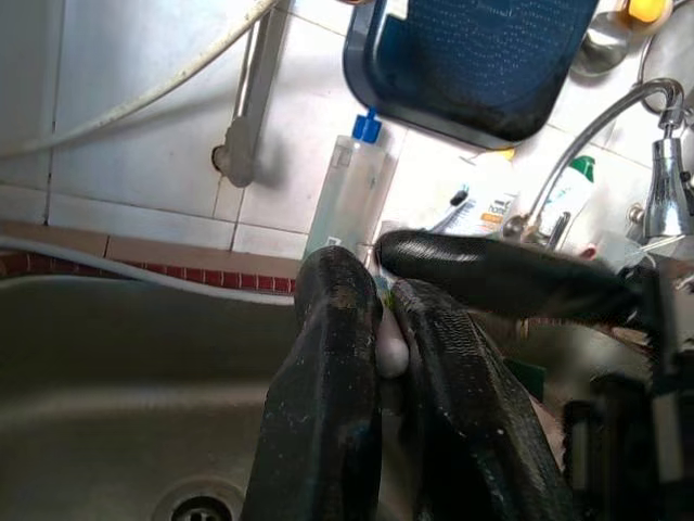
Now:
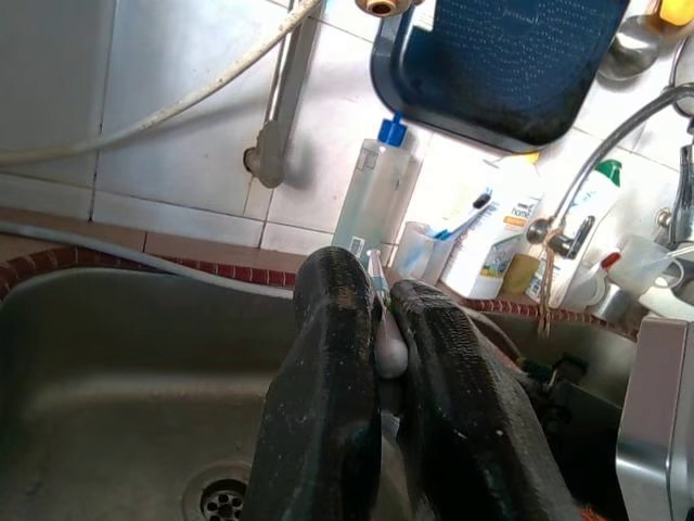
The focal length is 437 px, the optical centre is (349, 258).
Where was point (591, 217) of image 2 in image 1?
[566, 213]
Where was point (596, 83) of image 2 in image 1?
[569, 78]
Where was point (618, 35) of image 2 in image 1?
[589, 31]
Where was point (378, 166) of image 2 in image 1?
[353, 164]
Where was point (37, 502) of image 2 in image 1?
out of view
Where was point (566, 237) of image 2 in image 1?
[542, 234]
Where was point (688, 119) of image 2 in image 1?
[657, 116]
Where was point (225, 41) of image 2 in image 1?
[188, 33]
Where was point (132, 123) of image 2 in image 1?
[90, 119]
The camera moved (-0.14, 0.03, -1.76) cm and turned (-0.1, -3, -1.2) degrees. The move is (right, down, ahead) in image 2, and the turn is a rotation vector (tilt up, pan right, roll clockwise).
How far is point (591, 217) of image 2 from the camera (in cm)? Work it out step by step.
In image 1: (566, 213)
Lens distortion: small
Without the rotation = (566, 213) rotated by (0.1, 3, 1.2) degrees = (596, 216)
Disparity in x = 596 - 591 = 5 px, too small to triangulate
Depth: about 66.7 cm
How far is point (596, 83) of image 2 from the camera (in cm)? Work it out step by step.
In image 1: (569, 78)
Lens distortion: small
Without the rotation = (569, 78) rotated by (0.1, 3, 1.2) degrees = (603, 77)
Disparity in x = 603 - 596 = 7 px, too small to triangulate
Depth: about 65.3 cm
